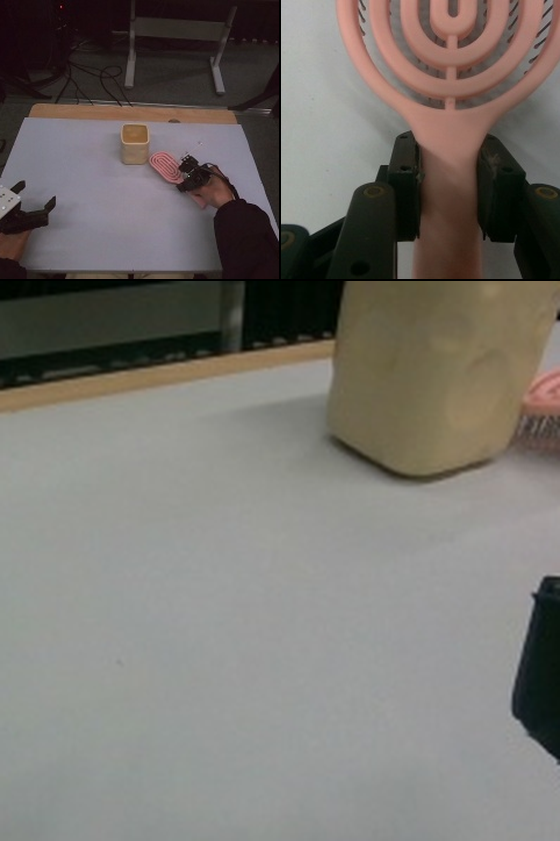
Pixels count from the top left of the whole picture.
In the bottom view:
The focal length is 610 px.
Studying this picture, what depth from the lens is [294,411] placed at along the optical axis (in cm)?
41.7

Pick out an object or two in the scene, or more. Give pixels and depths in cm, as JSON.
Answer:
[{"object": "cream square cup", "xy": [448, 349], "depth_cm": 30.3}]

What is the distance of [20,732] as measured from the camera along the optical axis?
18.2cm

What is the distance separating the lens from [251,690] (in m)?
0.210

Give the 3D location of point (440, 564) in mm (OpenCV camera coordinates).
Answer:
(68, 1, 287)

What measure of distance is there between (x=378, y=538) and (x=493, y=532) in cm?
5.6

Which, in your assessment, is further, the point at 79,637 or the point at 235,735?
the point at 79,637

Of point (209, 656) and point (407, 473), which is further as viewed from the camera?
point (407, 473)

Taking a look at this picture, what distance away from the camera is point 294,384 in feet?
1.513

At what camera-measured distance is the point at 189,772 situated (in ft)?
0.592

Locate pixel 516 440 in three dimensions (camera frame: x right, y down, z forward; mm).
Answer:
(135, -71, 392)

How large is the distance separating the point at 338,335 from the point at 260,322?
6.966ft

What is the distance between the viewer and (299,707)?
0.683 ft

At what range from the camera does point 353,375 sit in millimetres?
343

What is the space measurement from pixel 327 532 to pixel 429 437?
0.077 metres

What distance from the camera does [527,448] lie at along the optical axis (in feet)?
1.294

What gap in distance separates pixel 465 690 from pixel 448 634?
29 mm

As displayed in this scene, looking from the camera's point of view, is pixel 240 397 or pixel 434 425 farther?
pixel 240 397
